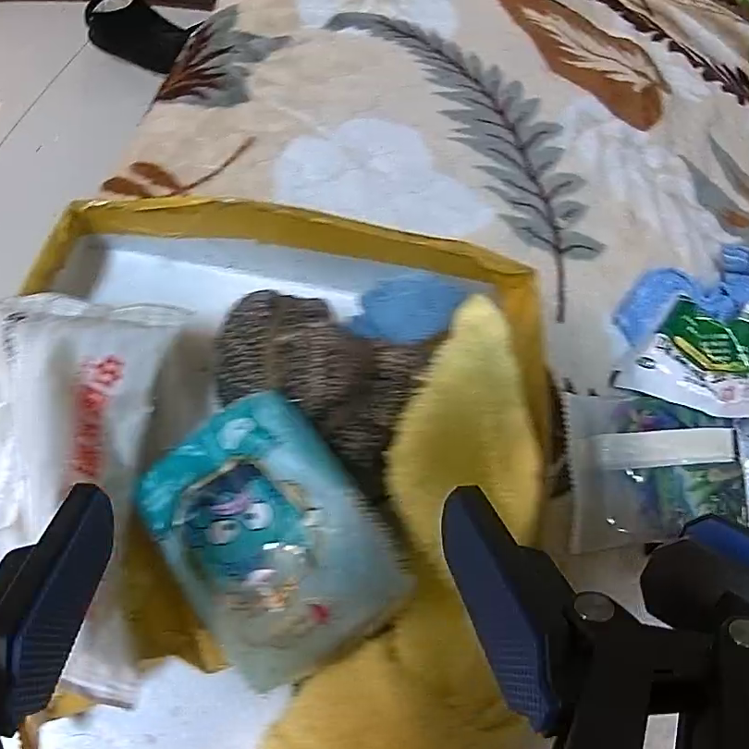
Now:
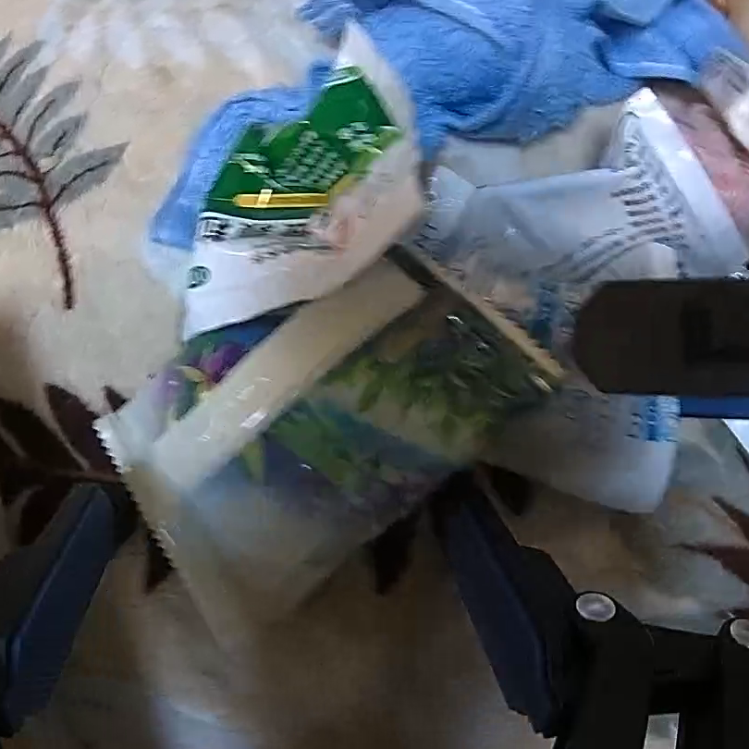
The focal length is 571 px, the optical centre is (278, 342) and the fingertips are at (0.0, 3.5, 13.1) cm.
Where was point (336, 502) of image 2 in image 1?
[656, 519]
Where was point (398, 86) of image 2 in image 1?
out of view
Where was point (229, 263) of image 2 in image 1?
[668, 368]
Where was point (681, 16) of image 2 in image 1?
out of view
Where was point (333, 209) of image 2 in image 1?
[724, 379]
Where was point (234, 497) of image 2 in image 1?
[623, 486]
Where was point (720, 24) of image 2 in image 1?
out of view
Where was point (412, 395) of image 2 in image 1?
[707, 499]
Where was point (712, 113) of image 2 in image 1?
out of view
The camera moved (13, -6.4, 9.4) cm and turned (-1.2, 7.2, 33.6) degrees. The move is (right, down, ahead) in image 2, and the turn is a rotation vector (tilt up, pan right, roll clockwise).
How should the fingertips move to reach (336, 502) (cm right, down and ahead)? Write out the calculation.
Same point in image 1: (656, 519)
Lens distortion: too large to triangulate
Depth by eye: about 11.6 cm
Right of the camera: about 1.2 cm
Down from the camera: about 3.4 cm
Offset = (right, down, depth) - fingertips = (1.2, 3.4, 11.6) - (0.0, 3.5, 13.1) = (1.2, -0.1, -1.5) cm
Would the fingertips close on that exact spot? yes
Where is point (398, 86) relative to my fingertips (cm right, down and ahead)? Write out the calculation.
Same point in image 1: out of view, so can't triangulate
Depth by eye: about 11.7 cm
Right of the camera: about 2.7 cm
Down from the camera: about -5.7 cm
Offset = (right, down, depth) - fingertips = (2.7, -5.7, 11.7) - (0.0, 3.5, 13.1) = (2.7, -9.2, -1.4) cm
Would the fingertips close on that exact spot? no
